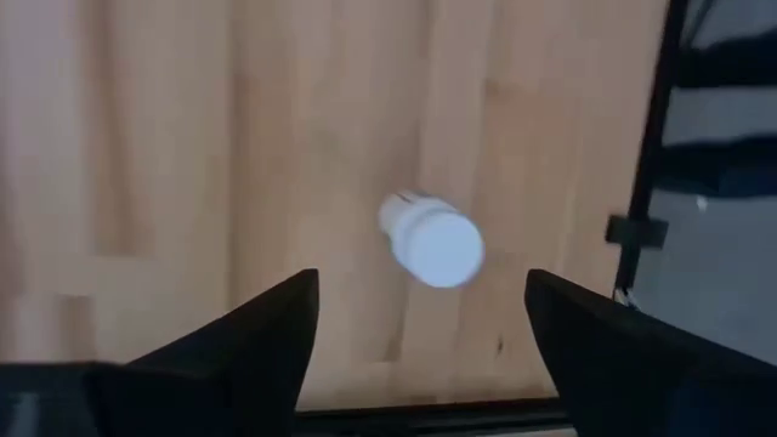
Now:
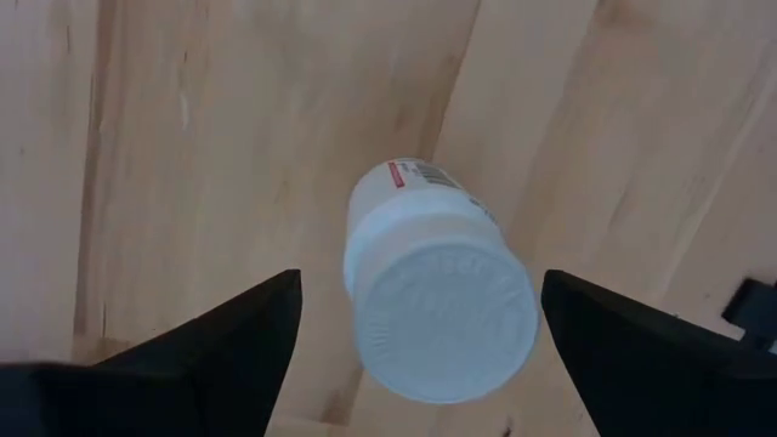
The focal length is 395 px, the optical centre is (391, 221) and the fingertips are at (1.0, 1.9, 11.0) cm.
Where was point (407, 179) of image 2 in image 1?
[410, 198]
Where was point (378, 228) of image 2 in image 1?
[408, 222]
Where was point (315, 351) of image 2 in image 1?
[371, 312]
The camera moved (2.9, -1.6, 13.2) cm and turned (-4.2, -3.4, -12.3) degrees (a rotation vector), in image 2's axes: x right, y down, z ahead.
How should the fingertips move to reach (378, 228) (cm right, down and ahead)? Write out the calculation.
Same point in image 1: (408, 222)
Lens distortion: small
Without the rotation = (408, 222) rotated by (4.2, 3.4, 12.3) degrees = (434, 199)
Shift in x = 434 - 378 = 56 px
Pixels from centre = 434 - 391 = 43 px
Depth = (focal length * move right - pixels from centre * move ahead) / shift = (395 * 2.9 - 43 * 13.2) / 56 = (1145.5 - 567.6) / 56 = 577.9 / 56 = 10.3 cm
Right of the camera = (x - centre x) * depth / focal length = (378 - 391) * 10.3 / 395 = -0.3 cm
Down from the camera = (y - centre y) * depth / focal length = (228 - 221) * 10.3 / 395 = 0.2 cm
Offset = (right, down, depth) - fingertips = (-0.3, 0.2, 10.3) - (1.0, 1.9, 11.0) = (-1.3, -1.7, -0.7) cm
Would the fingertips close on that exact spot? no
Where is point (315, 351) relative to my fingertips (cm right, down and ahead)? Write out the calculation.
Same point in image 1: (371, 312)
Lens distortion: small
Without the rotation = (371, 312) rotated by (4.2, 3.4, 12.3) degrees = (379, 278)
Shift in y = 278 - 351 = -73 px
Pixels from centre = 278 - 221 = 57 px
Depth = (focal length * move down - pixels from centre * move ahead) / shift = (395 * (-1.6) - 57 * 13.2) / (-73) = (-632 - 752.4) / (-73) = -1384.4 / (-73) = 19.0 cm
Right of the camera = (x - centre x) * depth / focal length = (315 - 391) * 19.0 / 395 = -3.7 cm
Down from the camera = (y - centre y) * depth / focal length = (351 - 221) * 19.0 / 395 = 6.3 cm
Offset = (right, down, depth) - fingertips = (-3.7, 6.3, 19.0) - (1.0, 1.9, 11.0) = (-4.7, 4.4, 8.0) cm
Would the fingertips close on that exact spot? no
